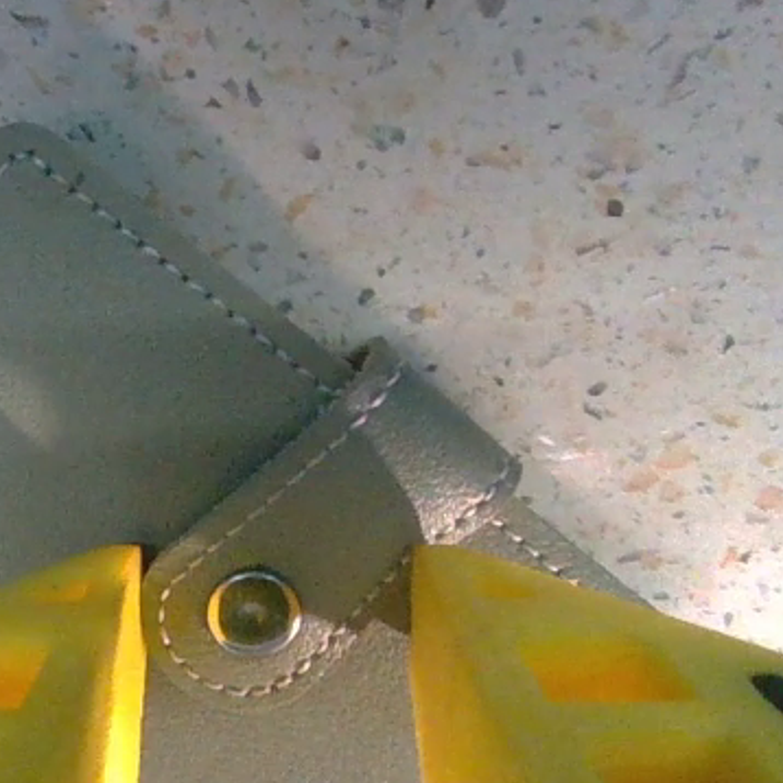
From this photo, how wide is the silver snap near x=254, y=609? Measure in millimetres.
=> 11 mm
For this image, determine the depth of the silver snap near x=254, y=609.
Options: 49 mm | 98 mm | 196 mm
=> 98 mm
